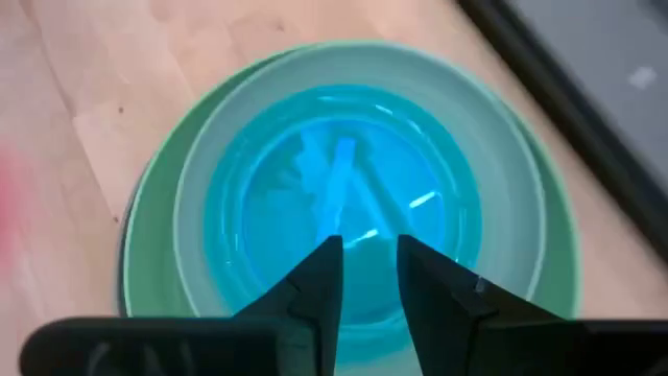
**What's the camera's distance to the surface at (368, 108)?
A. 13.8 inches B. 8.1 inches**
B

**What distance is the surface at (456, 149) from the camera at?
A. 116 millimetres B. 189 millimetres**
B

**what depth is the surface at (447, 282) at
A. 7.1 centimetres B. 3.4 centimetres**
A

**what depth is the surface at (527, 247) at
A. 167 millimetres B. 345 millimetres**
A

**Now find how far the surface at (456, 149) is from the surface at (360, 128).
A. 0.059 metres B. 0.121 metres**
A

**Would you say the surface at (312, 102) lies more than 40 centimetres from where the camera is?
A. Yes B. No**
B

